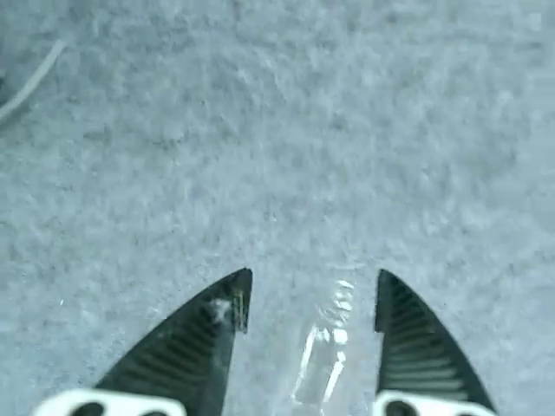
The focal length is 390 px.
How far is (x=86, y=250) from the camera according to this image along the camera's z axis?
20.5 centimetres

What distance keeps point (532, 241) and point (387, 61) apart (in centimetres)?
11.4

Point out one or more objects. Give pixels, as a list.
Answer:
- clear bottle [323,351]

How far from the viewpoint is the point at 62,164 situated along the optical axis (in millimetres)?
184

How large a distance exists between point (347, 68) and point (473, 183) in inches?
3.09

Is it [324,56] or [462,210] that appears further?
[462,210]

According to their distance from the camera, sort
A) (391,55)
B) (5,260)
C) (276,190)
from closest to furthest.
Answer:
(391,55) < (276,190) < (5,260)

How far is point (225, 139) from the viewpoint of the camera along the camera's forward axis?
176 millimetres

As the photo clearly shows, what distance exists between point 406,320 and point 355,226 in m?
0.096

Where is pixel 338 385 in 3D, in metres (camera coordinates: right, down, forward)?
(0.031, 0.108, 0.239)

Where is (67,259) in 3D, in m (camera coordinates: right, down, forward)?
(-0.117, 0.027, 0.208)

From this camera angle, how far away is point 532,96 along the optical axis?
0.536ft

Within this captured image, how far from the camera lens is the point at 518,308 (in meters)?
0.211

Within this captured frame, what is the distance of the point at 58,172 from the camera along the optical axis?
18.6 centimetres

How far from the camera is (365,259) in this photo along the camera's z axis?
0.202 metres

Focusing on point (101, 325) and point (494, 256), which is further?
point (101, 325)

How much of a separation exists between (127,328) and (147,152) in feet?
0.361

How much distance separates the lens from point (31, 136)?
0.179 metres
